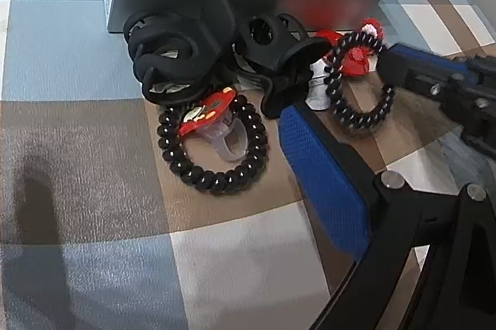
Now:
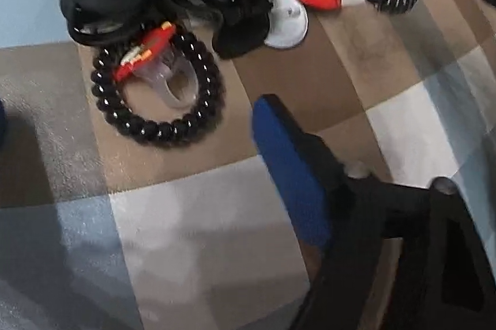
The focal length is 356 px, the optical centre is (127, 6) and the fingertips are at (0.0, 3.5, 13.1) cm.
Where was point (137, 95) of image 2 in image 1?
[197, 149]
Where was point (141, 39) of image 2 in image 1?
[203, 101]
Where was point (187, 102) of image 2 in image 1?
[238, 156]
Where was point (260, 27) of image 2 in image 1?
[302, 93]
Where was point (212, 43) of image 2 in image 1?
[260, 106]
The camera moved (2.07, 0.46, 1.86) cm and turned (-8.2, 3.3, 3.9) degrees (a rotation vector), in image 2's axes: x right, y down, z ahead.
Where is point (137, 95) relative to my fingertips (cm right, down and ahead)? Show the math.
Same point in image 1: (197, 149)
Lens distortion: too large to triangulate
Depth ≈ 13.3 cm
Right of the camera = (x - centre x) * depth / focal length = (137 - 127) * 13.3 / 356 = 0.4 cm
Down from the camera = (y - centre y) * depth / focal length = (95 - 6) * 13.3 / 356 = 3.3 cm
Offset = (right, down, depth) - fingertips = (0.4, 3.3, 13.3) - (0.0, 3.5, 13.1) = (0.4, -0.2, 0.2) cm
Is that point where the fingertips would close? yes
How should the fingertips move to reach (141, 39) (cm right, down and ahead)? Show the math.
Same point in image 1: (203, 101)
Lens distortion: too large to triangulate
Depth ≈ 13.3 cm
Right of the camera = (x - centre x) * depth / focal length = (141 - 127) * 13.3 / 356 = 0.5 cm
Down from the camera = (y - centre y) * depth / focal length = (39 - 6) * 13.3 / 356 = 1.2 cm
Offset = (right, down, depth) - fingertips = (0.5, 1.2, 13.3) - (0.0, 3.5, 13.1) = (0.5, -2.3, 0.2) cm
Is that point where the fingertips would close? no
